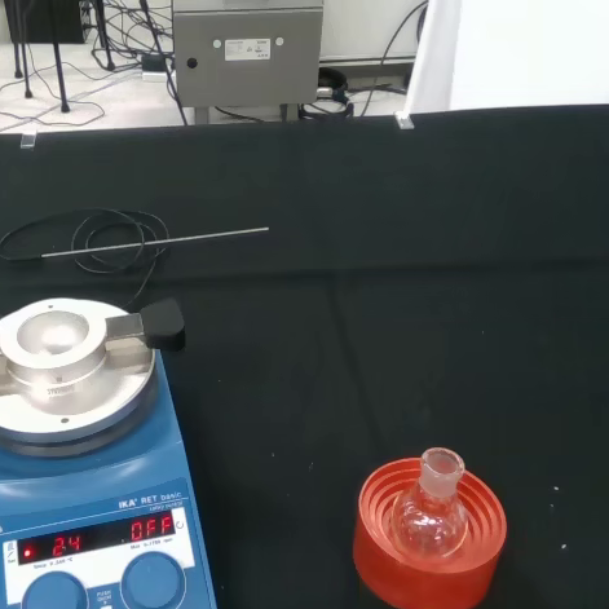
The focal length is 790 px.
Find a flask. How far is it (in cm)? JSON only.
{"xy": [429, 511], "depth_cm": 51.6}
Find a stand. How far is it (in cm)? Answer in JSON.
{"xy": [424, 586], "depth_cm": 50.3}
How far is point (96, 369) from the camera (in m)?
0.565
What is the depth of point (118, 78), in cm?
299.0
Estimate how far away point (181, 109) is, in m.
2.619
